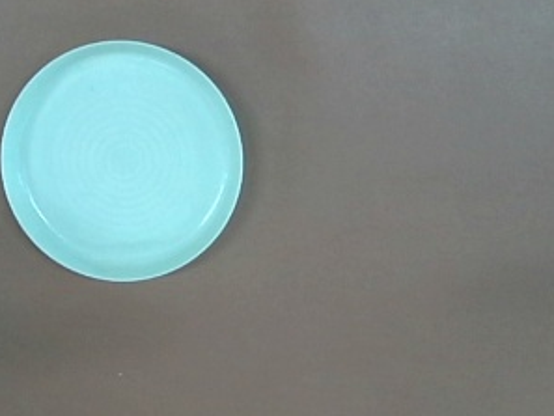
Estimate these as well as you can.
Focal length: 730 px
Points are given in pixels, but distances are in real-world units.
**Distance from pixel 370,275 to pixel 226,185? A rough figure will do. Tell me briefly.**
Going straight from pixel 226,185 to pixel 370,275 covers 138 mm.

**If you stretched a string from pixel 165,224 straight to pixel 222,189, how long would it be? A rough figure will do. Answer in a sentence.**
The actual distance between pixel 165,224 and pixel 222,189 is close to 54 mm.

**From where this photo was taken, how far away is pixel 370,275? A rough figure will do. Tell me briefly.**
The camera's distance to pixel 370,275 comes out to 597 mm.

